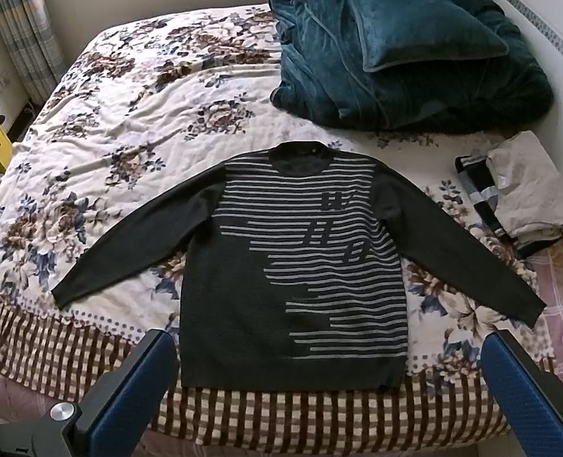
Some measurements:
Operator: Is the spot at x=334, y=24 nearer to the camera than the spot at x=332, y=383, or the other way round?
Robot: spot at x=332, y=383
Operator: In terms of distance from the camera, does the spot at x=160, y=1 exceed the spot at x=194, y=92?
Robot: Yes.
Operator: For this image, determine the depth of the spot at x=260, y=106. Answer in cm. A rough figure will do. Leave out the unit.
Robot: 105
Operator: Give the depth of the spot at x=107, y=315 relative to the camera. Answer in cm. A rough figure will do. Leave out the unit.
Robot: 72
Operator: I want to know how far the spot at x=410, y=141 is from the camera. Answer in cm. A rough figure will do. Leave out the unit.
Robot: 94
